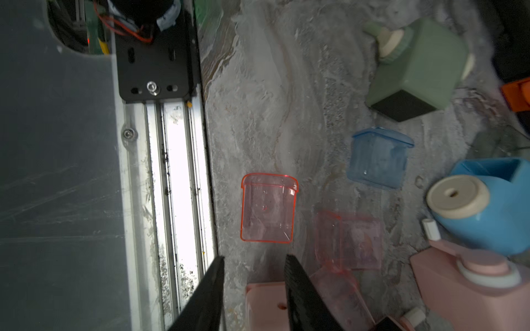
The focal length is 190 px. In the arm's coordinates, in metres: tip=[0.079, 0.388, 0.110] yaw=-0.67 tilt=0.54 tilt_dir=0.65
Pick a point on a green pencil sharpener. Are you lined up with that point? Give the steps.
Green pencil sharpener: at (418, 63)
Where the gripper would land: (243, 218)
Error right in the picture ≈ 0.160 m
Error up in the picture ≈ 0.142 m
Picture right, in the arm's axes = (cos(yaw), sin(yaw)) = (cos(-0.67), sin(-0.67)) = (0.784, -0.621)
Picture up, in the arm's axes = (-sin(yaw), cos(yaw)) = (0.621, 0.784)
Move = error right × picture right + error up × picture up = 0.160 × (0.784, -0.621) + 0.142 × (0.621, 0.784) = (0.214, 0.012) m
Goal = tip + move = (0.079, 0.388) + (0.214, 0.012) = (0.293, 0.400) m
Length of the move = √(0.214² + 0.012²) = 0.214 m
Lined up (within 0.02 m)? 0.214 ≥ 0.02, so no
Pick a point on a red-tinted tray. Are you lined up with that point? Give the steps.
Red-tinted tray: at (268, 207)
Where the gripper would land: (243, 218)
Error right in the picture ≈ 0.028 m
Error up in the picture ≈ 0.010 m
Picture right, in the arm's axes = (cos(yaw), sin(yaw)) = (cos(-0.67), sin(-0.67)) = (0.784, -0.621)
Picture up, in the arm's axes = (-sin(yaw), cos(yaw)) = (0.621, 0.784)
Move = error right × picture right + error up × picture up = 0.028 × (0.784, -0.621) + 0.010 × (0.621, 0.784) = (0.028, -0.010) m
Goal = tip + move = (0.079, 0.388) + (0.028, -0.010) = (0.107, 0.378) m
Length of the move = √(0.028² + (-0.010)²) = 0.030 m
Lined up (within 0.02 m)? 0.030 ≥ 0.02, so no
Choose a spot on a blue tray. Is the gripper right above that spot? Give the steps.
Blue tray: at (379, 157)
Where the gripper would land: (243, 218)
Error right in the picture ≈ 0.143 m
Error up in the picture ≈ 0.062 m
Picture right, in the arm's axes = (cos(yaw), sin(yaw)) = (cos(-0.67), sin(-0.67)) = (0.784, -0.621)
Picture up, in the arm's axes = (-sin(yaw), cos(yaw)) = (0.621, 0.784)
Move = error right × picture right + error up × picture up = 0.143 × (0.784, -0.621) + 0.062 × (0.621, 0.784) = (0.151, -0.040) m
Goal = tip + move = (0.079, 0.388) + (0.151, -0.040) = (0.230, 0.348) m
Length of the move = √(0.151² + (-0.040)²) = 0.156 m
Lined up (within 0.02 m)? 0.156 ≥ 0.02, so no
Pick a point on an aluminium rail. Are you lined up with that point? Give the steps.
Aluminium rail: at (172, 171)
Where the gripper would land: (243, 218)
Error right in the picture ≈ -0.075 m
Error up in the picture ≈ 0.046 m
Picture right, in the arm's axes = (cos(yaw), sin(yaw)) = (cos(-0.67), sin(-0.67)) = (0.784, -0.621)
Picture up, in the arm's axes = (-sin(yaw), cos(yaw)) = (0.621, 0.784)
Move = error right × picture right + error up × picture up = -0.075 × (0.784, -0.621) + 0.046 × (0.621, 0.784) = (-0.030, 0.083) m
Goal = tip + move = (0.079, 0.388) + (-0.030, 0.083) = (0.049, 0.471) m
Length of the move = √((-0.030)² + 0.083²) = 0.088 m
Lined up (within 0.02 m)? 0.088 ≥ 0.02, so no
